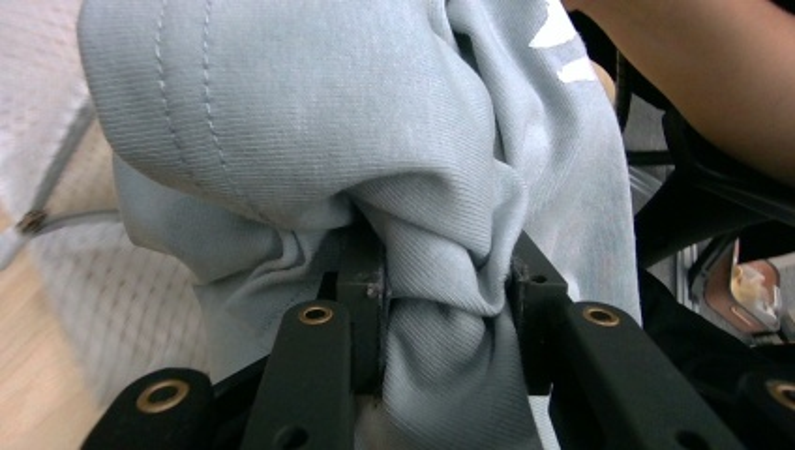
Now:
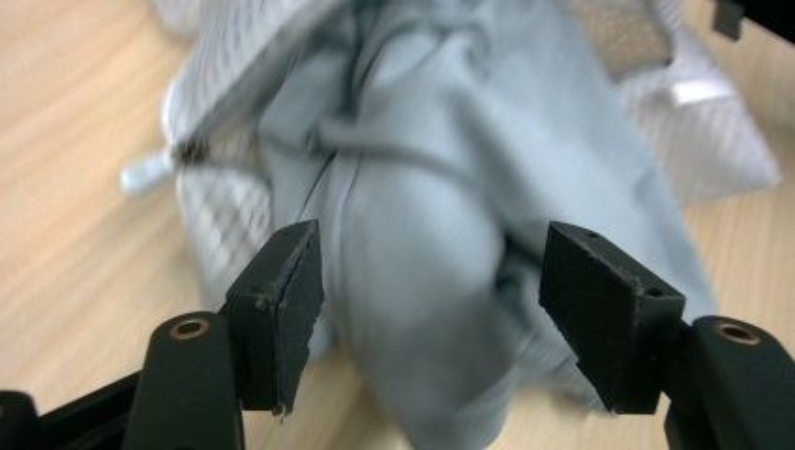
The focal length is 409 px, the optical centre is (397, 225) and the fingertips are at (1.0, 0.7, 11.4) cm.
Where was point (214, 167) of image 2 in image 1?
[56, 226]
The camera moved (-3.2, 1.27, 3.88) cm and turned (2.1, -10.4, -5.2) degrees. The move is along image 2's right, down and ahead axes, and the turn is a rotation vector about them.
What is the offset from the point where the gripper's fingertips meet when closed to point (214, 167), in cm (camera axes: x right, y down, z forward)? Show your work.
Match in image 1: (56, 226)
Lens distortion: small
Corrected for the turn = (56, 226) rotated by (-2.1, 10.4, 5.2) degrees = (167, 216)
Disparity in y = 216 − 167 = 49 px
Pixels from centre = 216 − 225 = -9 px
Depth = (focal length × move down − pixels from centre × move ahead) ÷ disparity = (409 × 1.27 − (-9) × 3.88) ÷ 49 = (519.43 − (-34.92)) ÷ 49 = 554.35 ÷ 49 = 11.3 cm
Right of the camera = (x − centre x) × depth ÷ focal length = (214 − 397) × 11.3 ÷ 409 = -5.1 cm
Down from the camera = (y − centre y) × depth ÷ focal length = (167 − 225) × 11.3 ÷ 409 = -1.6 cm
Offset = (right, down, depth) − fingertips = (-5.1, -1.6, 11.3) − (1.0, 0.7, 11.4) = (-6.1, -2.3, -0.1) cm
Is that point where the fingertips would close? no
